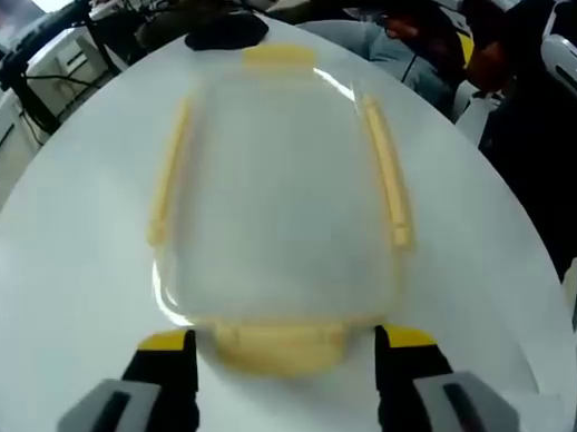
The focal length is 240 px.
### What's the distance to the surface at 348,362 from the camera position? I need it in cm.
11.3 centimeters.

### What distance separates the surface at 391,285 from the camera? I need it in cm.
12.8 centimeters.

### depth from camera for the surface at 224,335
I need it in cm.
10.3 centimeters.

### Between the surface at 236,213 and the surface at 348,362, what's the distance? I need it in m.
0.113 meters.

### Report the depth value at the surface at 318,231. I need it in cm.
13.9 centimeters.

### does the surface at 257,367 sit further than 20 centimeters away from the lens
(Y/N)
N.

